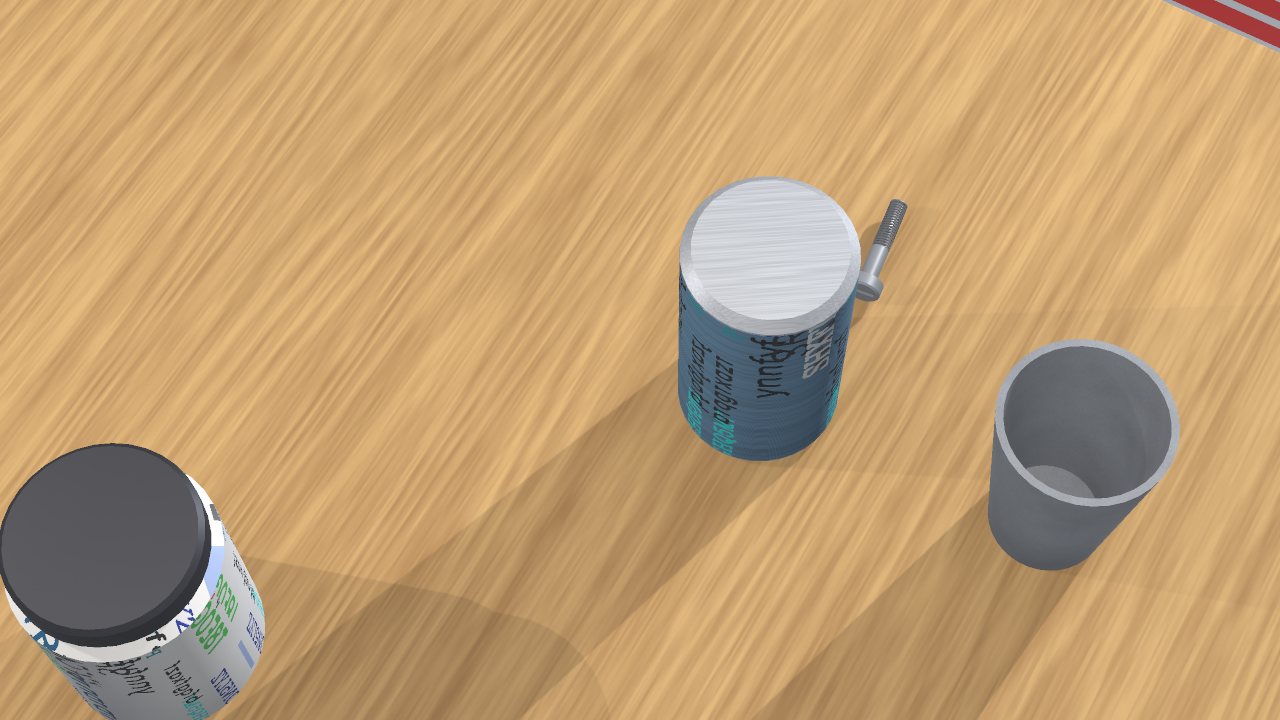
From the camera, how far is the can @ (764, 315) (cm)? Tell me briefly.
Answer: Estimated at 75.2 cm.
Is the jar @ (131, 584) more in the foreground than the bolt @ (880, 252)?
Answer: Yes
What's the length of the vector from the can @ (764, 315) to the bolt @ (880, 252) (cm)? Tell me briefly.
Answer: Roughly 15.1 cm in a straight line.
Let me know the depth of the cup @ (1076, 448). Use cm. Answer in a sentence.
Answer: It's roughly 83.7 cm from the lens.
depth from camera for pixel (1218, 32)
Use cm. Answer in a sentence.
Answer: It's 95.0 cm away.
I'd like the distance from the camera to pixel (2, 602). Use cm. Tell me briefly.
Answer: 83.7 cm or so.
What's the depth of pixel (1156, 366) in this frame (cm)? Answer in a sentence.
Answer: It's about 87.7 cm away.
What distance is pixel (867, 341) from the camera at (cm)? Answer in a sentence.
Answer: That's 88.4 cm.
